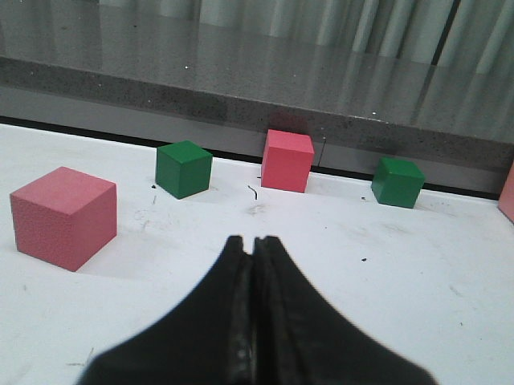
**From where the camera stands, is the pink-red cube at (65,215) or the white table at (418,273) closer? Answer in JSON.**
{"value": "pink-red cube"}

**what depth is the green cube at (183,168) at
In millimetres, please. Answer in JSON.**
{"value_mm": 445}

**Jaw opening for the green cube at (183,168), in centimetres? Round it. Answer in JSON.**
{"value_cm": 6}

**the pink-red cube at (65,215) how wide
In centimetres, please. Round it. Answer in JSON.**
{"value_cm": 10}

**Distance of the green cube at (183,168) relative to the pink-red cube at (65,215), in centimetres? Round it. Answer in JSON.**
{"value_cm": 15}

